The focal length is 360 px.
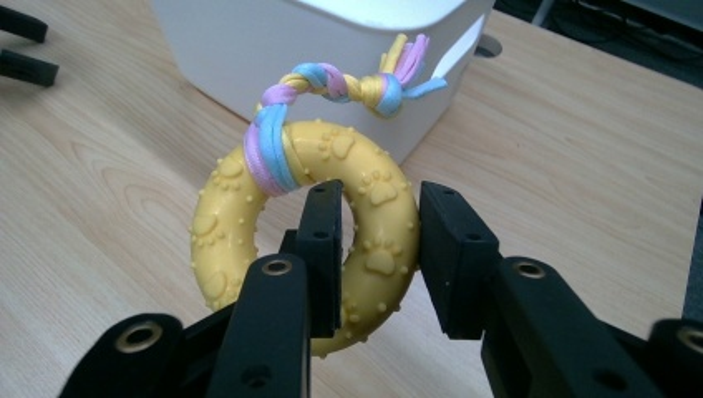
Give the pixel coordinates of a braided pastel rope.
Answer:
(332, 88)

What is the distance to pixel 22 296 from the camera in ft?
0.789

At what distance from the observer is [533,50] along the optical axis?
0.425 metres

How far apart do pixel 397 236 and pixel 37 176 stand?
1.107 feet

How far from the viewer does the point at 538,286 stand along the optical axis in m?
0.065

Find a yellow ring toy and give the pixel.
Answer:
(249, 224)

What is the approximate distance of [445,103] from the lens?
0.315 m

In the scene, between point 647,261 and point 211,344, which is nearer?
point 211,344

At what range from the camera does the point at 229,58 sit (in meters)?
0.268

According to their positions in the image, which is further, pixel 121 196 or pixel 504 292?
pixel 121 196

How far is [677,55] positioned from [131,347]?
210.0 cm

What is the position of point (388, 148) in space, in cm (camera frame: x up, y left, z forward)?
(3.7, -2.8, 26.2)

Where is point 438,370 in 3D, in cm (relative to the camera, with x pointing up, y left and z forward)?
(-10.9, -5.6, 22.8)

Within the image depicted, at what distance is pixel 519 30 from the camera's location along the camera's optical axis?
447 millimetres

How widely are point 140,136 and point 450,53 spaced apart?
0.273 meters

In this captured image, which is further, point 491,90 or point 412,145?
point 491,90

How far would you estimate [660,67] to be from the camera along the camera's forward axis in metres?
1.448

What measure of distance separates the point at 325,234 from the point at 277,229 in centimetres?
21.0

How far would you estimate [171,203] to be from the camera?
0.938 ft
